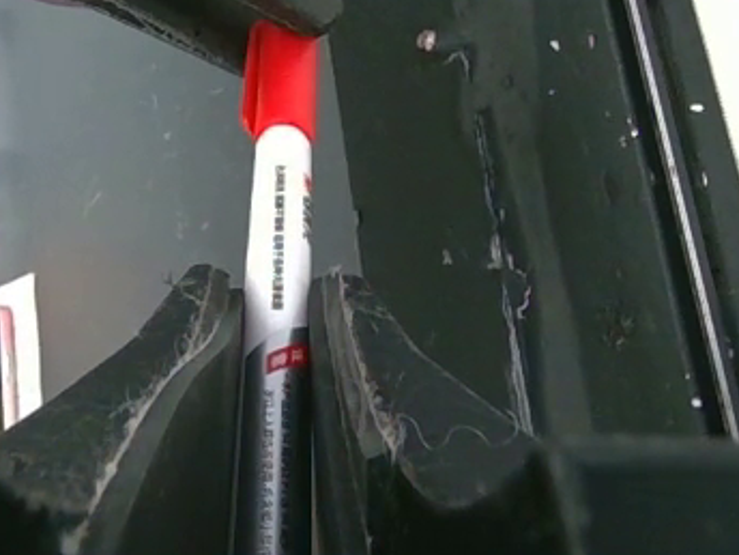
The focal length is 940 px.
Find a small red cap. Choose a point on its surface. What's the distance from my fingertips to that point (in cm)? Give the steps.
Where the fingertips would meet: at (272, 287), depth ≈ 14.9 cm
Small red cap: at (282, 54), depth ≈ 17.9 cm
Ahead = object depth - fingertip depth = 17.9 - 14.9 = 3.0 cm
Right of the fingertips ≈ 0.1 cm
Down from the fingertips ≈ -4.1 cm
Total distance = √(ahead² + right² + down²) = √(3.0² + 0.1² + (-4.1)²) = 5.1 cm
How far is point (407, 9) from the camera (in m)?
0.39
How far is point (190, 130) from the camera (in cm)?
50.5
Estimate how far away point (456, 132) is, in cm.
36.3
